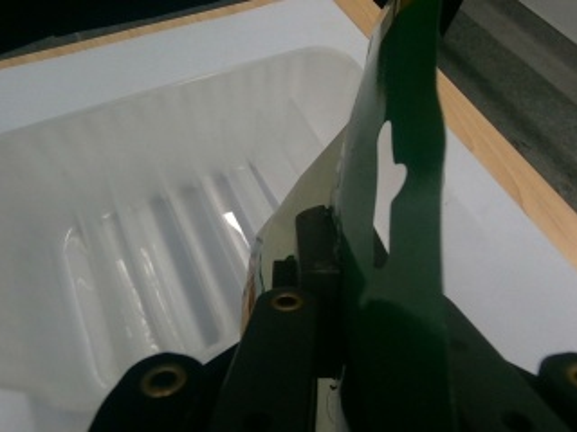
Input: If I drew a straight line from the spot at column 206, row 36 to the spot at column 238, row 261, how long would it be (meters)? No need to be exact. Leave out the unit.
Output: 0.25
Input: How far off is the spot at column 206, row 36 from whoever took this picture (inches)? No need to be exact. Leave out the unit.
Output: 16
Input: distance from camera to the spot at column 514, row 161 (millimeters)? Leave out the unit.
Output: 364
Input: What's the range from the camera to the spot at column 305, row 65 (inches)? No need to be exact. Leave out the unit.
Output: 10
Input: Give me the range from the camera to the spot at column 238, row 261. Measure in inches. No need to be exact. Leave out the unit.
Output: 11
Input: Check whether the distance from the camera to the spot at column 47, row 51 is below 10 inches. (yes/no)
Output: No
